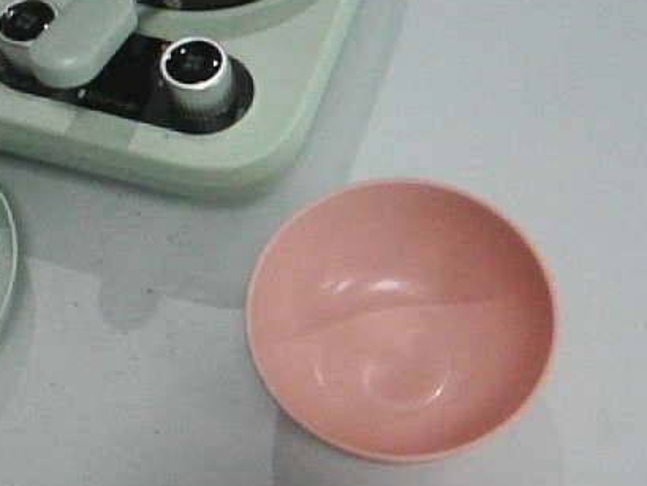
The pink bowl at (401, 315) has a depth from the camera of 39 centimetres.
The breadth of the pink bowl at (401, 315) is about 13 centimetres.
